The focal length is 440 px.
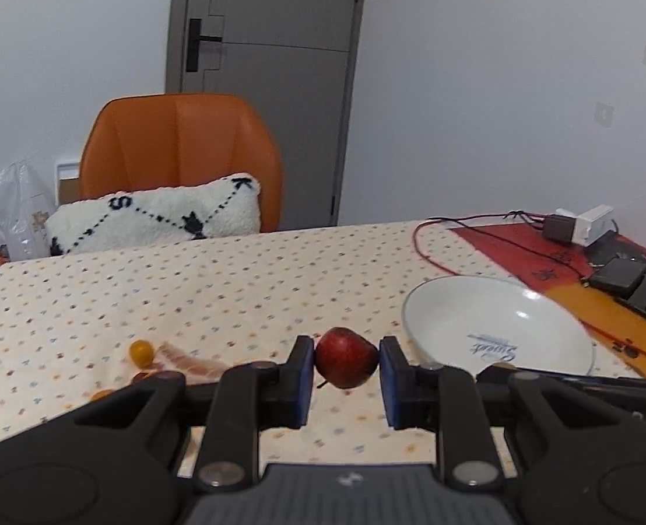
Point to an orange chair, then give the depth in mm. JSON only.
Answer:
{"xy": [180, 152], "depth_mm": 966}

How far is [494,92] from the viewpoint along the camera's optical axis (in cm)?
116.9

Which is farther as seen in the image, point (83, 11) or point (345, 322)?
point (83, 11)

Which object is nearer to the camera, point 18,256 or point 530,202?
point 530,202

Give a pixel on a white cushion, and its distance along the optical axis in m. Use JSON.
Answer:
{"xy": [157, 219], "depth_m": 0.838}

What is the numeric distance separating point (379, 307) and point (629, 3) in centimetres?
93.7

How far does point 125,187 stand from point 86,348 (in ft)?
1.960

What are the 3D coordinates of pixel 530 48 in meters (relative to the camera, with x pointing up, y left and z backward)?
(0.597, -0.575, -1.004)

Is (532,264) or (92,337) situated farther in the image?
(532,264)

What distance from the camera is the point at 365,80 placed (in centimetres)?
187.1

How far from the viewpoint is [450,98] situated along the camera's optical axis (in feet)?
4.452

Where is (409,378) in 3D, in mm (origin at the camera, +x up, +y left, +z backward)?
(-31, -22, -110)

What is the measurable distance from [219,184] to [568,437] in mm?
944

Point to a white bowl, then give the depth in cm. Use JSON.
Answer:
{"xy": [471, 315], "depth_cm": 46.8}

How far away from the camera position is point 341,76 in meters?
1.944

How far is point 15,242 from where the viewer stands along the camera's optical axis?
1.392 m

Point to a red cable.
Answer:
[416,247]

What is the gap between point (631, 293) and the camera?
55.6 cm

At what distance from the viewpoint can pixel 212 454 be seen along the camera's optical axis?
0.068 meters

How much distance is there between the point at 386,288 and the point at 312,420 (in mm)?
235

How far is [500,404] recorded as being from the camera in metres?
0.093

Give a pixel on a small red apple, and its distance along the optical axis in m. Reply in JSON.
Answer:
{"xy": [346, 357], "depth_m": 0.138}
